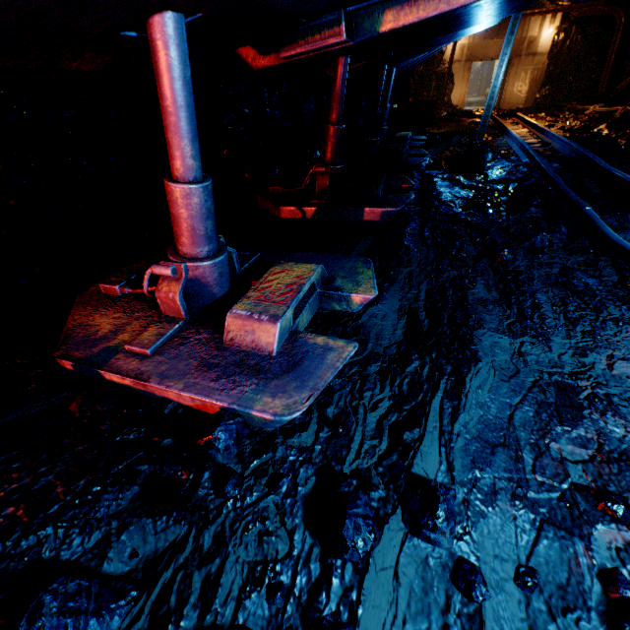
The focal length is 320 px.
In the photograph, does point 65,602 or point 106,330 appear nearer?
point 65,602

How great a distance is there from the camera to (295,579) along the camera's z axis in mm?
1033

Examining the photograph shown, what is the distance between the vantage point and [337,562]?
3.47 feet

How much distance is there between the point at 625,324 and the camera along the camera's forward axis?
6.64 feet

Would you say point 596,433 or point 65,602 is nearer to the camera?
point 65,602

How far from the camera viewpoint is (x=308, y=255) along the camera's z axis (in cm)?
277

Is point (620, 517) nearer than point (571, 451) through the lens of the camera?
Yes

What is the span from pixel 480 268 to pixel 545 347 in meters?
1.05

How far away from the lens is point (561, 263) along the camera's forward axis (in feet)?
9.10

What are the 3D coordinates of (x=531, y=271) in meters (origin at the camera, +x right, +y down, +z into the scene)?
(1.83, -0.37, 2.67)

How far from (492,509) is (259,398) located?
1.04 metres

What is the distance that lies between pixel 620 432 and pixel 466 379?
659 mm

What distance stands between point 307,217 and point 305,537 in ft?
11.6

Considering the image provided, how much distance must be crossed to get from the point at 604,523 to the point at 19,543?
2.06 m

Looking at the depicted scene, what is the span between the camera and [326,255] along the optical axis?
108 inches

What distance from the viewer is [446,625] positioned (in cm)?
95

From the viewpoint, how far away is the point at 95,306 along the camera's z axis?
7.48 feet

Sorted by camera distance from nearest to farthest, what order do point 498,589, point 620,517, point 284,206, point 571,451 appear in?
point 498,589 < point 620,517 < point 571,451 < point 284,206

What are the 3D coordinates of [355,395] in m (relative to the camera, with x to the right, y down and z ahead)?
(0.21, 0.42, 1.64)

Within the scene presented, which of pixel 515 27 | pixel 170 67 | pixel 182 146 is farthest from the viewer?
pixel 515 27

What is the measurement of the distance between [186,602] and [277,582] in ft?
0.95

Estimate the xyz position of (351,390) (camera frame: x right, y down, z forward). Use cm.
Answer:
(20, 40, 167)

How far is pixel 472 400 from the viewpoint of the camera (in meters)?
1.58
